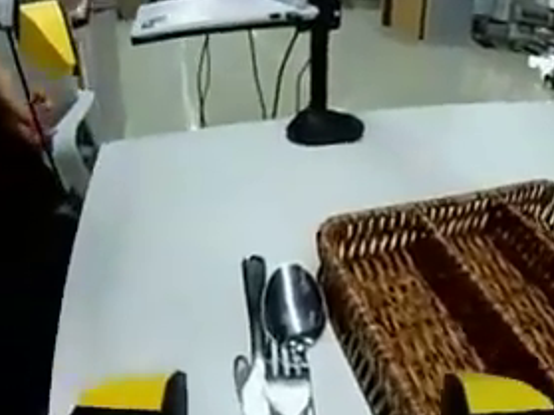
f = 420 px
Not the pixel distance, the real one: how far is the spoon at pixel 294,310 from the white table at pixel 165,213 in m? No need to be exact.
Approximately 0.19 metres.

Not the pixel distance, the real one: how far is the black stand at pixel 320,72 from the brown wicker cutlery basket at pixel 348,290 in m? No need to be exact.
Approximately 0.61 metres.

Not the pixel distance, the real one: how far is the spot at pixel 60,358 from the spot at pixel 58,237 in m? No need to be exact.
Approximately 0.17 metres.

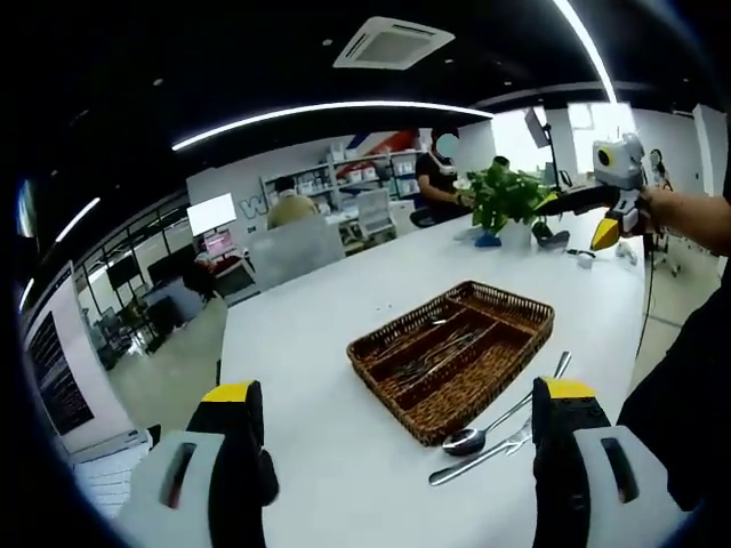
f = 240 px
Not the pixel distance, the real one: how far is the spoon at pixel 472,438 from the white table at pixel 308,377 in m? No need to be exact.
Approximately 0.34 metres.

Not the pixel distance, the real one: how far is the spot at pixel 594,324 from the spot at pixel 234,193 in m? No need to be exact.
Approximately 5.82 metres.

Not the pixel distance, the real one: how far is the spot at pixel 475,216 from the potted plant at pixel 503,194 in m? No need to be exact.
Approximately 0.14 metres.

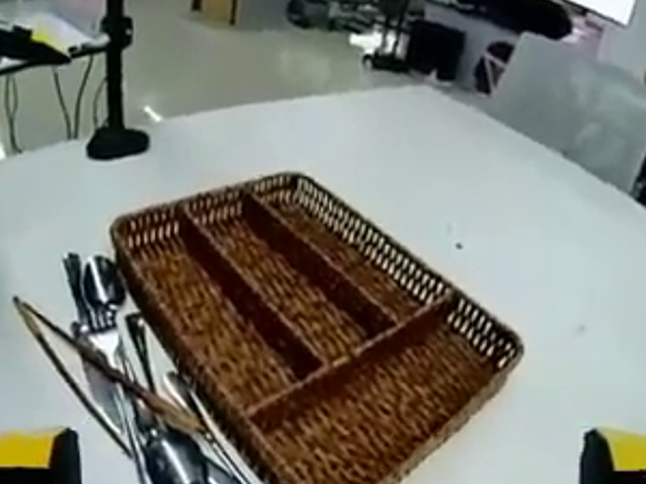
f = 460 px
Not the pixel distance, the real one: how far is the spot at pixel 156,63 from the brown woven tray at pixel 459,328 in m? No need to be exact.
Approximately 3.85 metres.

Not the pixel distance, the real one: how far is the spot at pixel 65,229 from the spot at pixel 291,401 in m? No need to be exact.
Approximately 0.35 metres.

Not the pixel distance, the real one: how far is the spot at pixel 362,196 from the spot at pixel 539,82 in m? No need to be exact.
Approximately 0.73 metres.

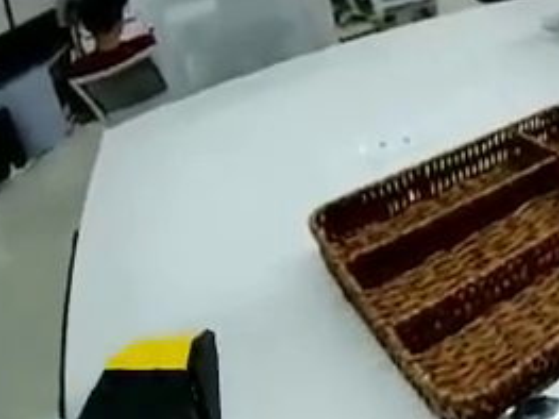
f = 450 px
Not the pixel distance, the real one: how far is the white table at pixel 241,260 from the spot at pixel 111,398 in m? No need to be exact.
Approximately 0.40 metres.

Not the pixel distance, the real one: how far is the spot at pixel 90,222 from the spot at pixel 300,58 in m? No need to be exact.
Approximately 0.70 metres.

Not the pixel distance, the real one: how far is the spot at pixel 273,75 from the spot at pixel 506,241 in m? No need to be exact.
Approximately 0.78 metres.

